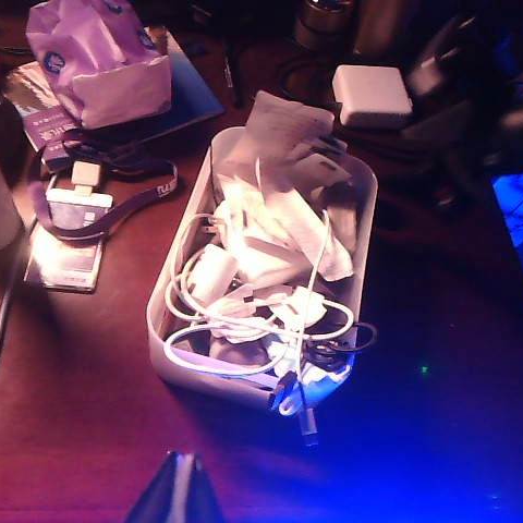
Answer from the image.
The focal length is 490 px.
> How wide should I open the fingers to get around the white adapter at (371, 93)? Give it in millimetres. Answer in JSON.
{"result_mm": 85}
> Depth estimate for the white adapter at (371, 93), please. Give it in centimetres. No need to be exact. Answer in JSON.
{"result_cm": 58}
